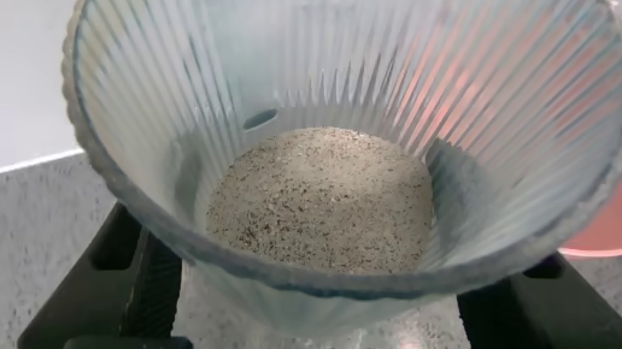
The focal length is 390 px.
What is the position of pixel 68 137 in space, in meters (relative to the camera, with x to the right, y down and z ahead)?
(-0.213, -0.032, 0.322)

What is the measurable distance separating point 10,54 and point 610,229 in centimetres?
37.5

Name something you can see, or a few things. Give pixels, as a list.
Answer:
- cup (351, 96)

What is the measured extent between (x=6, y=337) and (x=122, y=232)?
11.06 inches

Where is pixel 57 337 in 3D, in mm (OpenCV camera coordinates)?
(-42, 27, 61)

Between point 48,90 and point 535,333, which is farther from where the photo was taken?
point 48,90

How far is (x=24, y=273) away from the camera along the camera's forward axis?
289 millimetres

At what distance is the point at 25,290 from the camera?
0.929 ft

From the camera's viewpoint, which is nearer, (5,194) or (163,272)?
(163,272)

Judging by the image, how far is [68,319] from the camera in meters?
0.064

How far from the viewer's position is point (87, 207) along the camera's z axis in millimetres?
313

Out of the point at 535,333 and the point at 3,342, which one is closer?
the point at 535,333

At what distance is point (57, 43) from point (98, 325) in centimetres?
25.3

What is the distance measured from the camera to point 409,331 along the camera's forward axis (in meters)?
0.256

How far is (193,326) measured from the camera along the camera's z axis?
266 mm

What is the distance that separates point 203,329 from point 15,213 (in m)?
0.202

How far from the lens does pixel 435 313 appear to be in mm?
260

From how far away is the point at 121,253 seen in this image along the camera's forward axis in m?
0.080
